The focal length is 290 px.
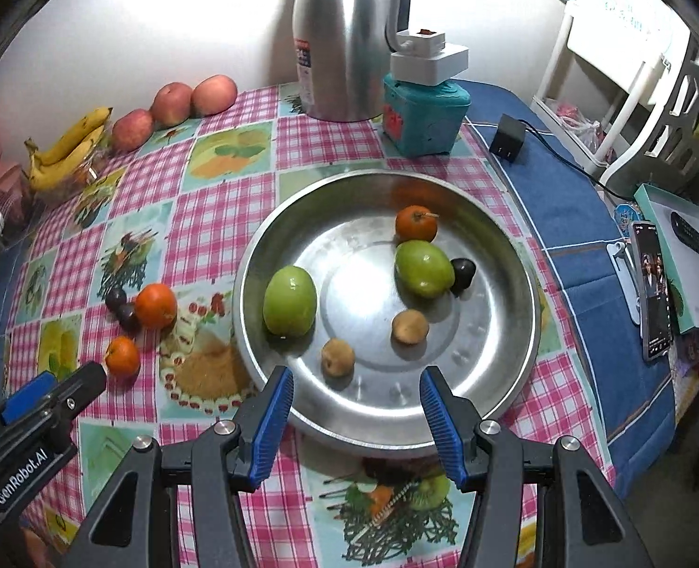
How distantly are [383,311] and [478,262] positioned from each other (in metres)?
0.098

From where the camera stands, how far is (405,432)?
166mm

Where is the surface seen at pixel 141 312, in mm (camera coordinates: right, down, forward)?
(-169, 20, 188)

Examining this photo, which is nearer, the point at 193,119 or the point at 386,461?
the point at 386,461

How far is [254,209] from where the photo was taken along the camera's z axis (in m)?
0.270

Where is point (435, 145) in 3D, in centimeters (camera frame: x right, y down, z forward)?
(9.7, -15.8, 29.0)

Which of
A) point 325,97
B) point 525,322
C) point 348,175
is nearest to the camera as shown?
point 525,322

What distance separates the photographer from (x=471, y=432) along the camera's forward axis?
0.068m

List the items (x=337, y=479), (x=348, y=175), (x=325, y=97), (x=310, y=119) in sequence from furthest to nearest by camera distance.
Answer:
(x=310, y=119) → (x=325, y=97) → (x=348, y=175) → (x=337, y=479)

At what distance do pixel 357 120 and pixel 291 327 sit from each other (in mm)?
289

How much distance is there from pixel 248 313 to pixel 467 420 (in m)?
0.161

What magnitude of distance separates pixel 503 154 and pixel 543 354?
252mm

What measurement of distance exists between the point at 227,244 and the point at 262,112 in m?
0.239

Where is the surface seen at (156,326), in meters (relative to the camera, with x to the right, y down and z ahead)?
(-0.161, 0.033, 0.199)

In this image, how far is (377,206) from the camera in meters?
0.260

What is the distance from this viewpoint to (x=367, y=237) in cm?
25.3

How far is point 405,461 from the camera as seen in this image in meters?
0.165

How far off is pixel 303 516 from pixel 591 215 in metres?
0.461

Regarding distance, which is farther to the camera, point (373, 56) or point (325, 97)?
point (325, 97)

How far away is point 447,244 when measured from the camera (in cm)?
24.8

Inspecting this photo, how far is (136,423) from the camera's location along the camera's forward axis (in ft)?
0.581

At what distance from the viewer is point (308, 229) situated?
0.245m
